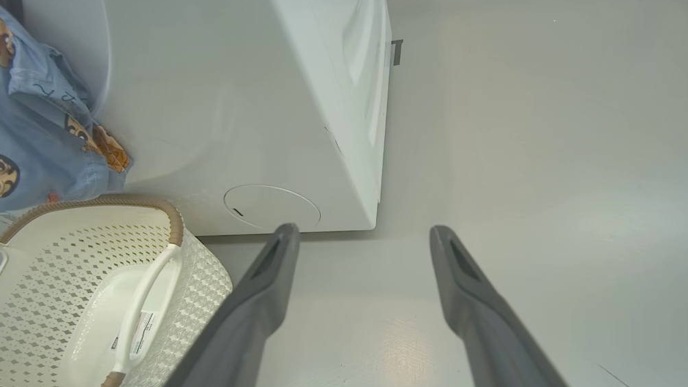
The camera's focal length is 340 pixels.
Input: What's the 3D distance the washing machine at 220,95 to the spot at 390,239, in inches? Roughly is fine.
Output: Estimated: 10 in.
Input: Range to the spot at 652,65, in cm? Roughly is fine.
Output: Maybe 51 cm.
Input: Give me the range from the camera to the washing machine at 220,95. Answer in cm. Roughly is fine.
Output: 26 cm.
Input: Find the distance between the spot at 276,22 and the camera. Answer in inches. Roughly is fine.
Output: Maybe 9 in.
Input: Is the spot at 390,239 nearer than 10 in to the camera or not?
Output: no
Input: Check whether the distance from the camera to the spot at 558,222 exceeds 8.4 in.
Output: yes
